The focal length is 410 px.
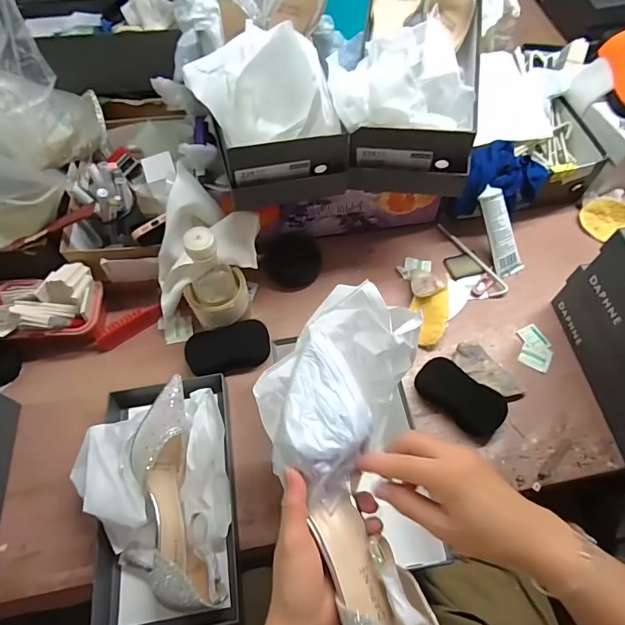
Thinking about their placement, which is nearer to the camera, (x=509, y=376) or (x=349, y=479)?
(x=349, y=479)

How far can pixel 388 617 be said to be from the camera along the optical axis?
0.299m

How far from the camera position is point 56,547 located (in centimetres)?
52.7

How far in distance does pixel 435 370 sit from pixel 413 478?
0.988 feet

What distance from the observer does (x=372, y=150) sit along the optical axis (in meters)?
0.560

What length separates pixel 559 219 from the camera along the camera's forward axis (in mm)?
747

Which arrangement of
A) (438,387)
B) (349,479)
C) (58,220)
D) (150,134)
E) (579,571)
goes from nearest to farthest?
1. (579,571)
2. (349,479)
3. (438,387)
4. (58,220)
5. (150,134)

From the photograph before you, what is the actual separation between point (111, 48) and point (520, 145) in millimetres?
729

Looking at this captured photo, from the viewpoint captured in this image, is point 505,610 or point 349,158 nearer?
point 505,610

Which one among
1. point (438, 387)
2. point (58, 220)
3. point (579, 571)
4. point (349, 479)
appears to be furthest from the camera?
point (58, 220)

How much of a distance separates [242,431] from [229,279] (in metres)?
0.227

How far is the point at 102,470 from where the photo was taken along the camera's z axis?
18.85 inches

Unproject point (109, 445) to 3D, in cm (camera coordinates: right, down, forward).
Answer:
(-25.0, 16.7, 50.1)

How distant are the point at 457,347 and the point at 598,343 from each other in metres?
0.183

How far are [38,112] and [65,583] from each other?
2.108 ft

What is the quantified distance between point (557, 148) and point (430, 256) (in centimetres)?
31.3

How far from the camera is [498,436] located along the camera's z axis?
22.01 inches

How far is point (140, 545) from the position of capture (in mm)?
509

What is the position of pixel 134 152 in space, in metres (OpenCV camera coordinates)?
(-0.323, -0.287, 0.784)

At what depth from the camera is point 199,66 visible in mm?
517

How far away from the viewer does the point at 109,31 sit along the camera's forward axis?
750 millimetres

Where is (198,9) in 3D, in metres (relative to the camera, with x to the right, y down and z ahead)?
(-0.144, -0.382, 0.561)

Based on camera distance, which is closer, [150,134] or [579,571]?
[579,571]
